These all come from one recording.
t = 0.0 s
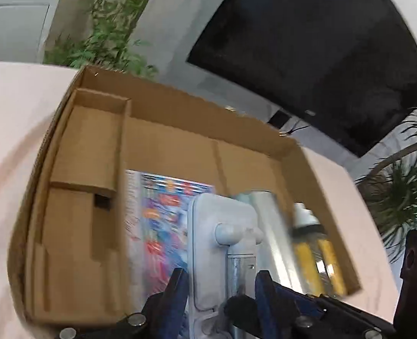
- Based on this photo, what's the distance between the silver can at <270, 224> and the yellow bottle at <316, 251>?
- about 8.0 cm
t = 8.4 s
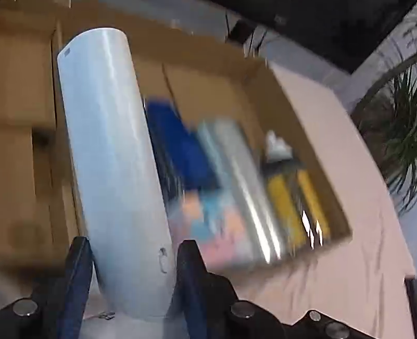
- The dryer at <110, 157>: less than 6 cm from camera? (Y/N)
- N
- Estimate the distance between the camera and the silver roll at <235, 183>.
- about 29.7 cm
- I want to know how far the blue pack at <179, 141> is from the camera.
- about 28.6 cm
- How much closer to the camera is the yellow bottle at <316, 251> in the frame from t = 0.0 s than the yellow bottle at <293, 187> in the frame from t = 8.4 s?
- 8.9 cm
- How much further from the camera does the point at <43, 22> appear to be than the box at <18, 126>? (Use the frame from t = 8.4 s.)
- about 5.9 cm
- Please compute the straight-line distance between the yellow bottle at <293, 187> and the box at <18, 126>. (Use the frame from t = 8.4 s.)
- about 28.3 cm
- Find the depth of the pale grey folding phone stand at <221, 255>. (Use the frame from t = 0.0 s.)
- about 13.1 cm
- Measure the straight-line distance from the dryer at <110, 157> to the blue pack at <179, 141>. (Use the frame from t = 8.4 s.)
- about 17.1 cm
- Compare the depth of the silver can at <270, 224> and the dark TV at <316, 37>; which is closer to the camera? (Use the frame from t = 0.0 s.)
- the silver can
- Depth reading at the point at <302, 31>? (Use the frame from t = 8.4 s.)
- about 100.9 cm
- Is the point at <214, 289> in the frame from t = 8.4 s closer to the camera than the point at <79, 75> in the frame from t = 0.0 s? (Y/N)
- Y
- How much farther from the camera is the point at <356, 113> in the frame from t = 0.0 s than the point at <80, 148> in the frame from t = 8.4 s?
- 79.8 cm
